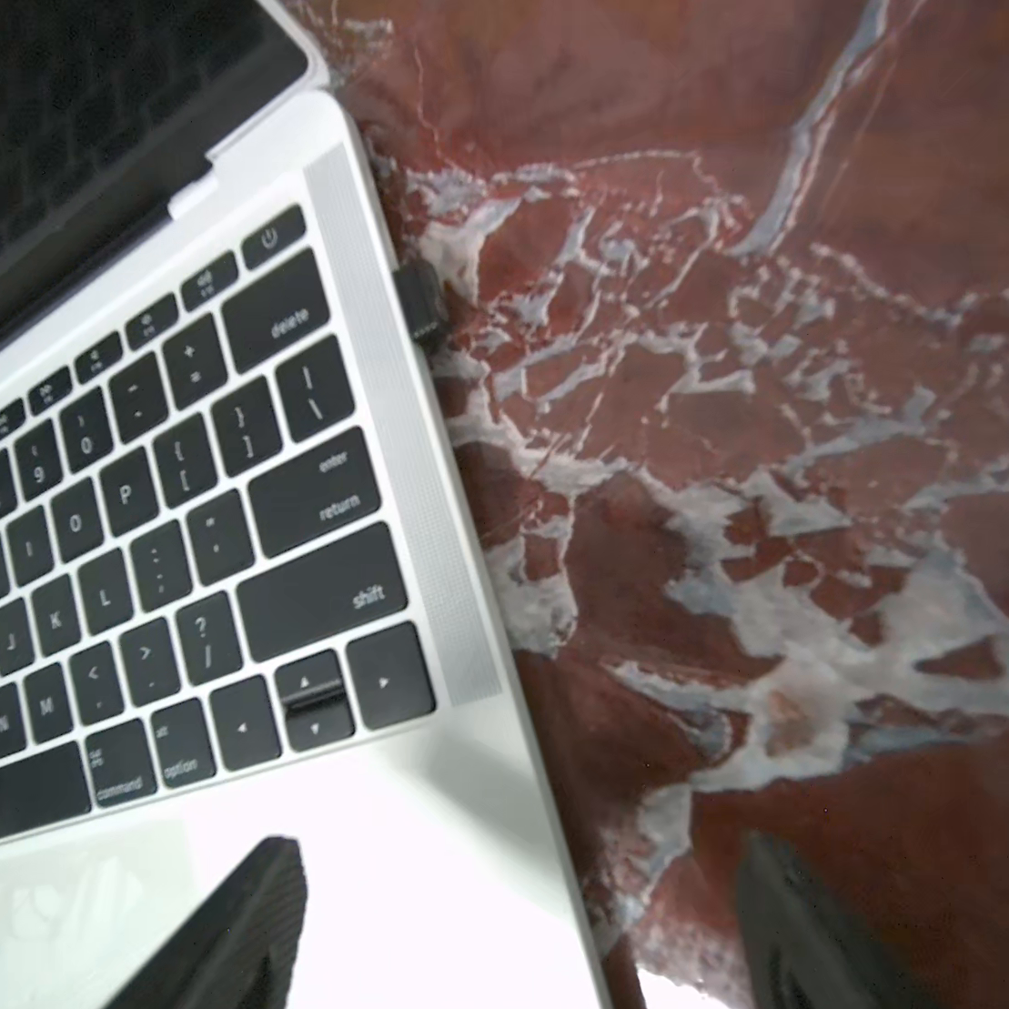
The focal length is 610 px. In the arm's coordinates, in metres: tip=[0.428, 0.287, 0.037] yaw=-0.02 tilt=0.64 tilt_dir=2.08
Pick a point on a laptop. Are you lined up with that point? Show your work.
Laptop: at (104, 624)
Spot straight below the gripper: (544, 838)
Error right in the image: about -0.112 m
Error up in the image: about 0.031 m
Image right, in the arm's axes = (cos(yaw), sin(yaw)) = (cos(-0.02), sin(-0.02)) = (1.000, -0.020)
Image up, in the arm's axes = (-sin(yaw), cos(yaw)) = (0.020, 1.000)
Move = error right * image right + error up * image up = -0.112 * (1.000, -0.020) + 0.031 * (0.020, 1.000) = (-0.111, 0.033) m
Target = tip + move = (0.428, 0.287) + (-0.111, 0.033) = (0.317, 0.320) m
Distance to move = sqrt((-0.111)^2 + 0.033^2) = 0.116 m
Lined up (within 0.02 m)? 0.116 >= 0.02, so no
